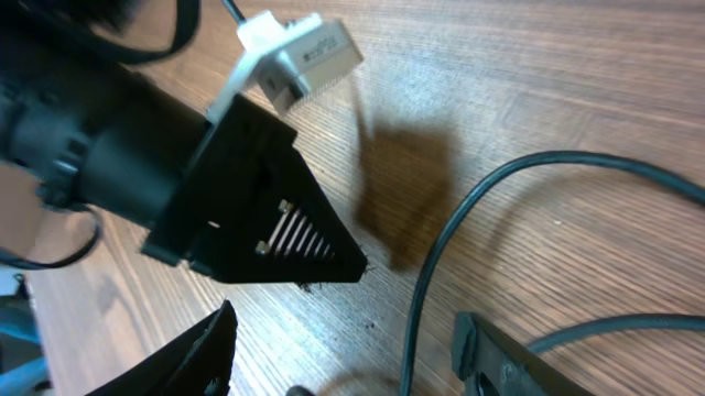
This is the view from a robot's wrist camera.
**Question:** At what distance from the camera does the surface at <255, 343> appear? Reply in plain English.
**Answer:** The distance from the camera to the surface at <255, 343> is 10.2 in.

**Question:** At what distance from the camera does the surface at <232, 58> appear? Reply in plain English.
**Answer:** The distance from the camera to the surface at <232, 58> is 13.6 in.

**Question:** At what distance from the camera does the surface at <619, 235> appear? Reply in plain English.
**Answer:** The distance from the camera to the surface at <619, 235> is 5.8 in.

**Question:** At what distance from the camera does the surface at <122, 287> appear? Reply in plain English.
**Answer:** The distance from the camera to the surface at <122, 287> is 15.4 in.

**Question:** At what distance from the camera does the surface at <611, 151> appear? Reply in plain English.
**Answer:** The distance from the camera to the surface at <611, 151> is 6.1 in.

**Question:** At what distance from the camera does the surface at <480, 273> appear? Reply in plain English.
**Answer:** The distance from the camera to the surface at <480, 273> is 7.0 in.

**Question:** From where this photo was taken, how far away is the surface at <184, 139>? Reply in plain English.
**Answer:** The surface at <184, 139> lies at roughly 5.5 in from the camera.

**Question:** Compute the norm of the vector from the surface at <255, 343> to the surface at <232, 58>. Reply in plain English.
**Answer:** The surface at <255, 343> and the surface at <232, 58> sit about 10.3 in from each other.

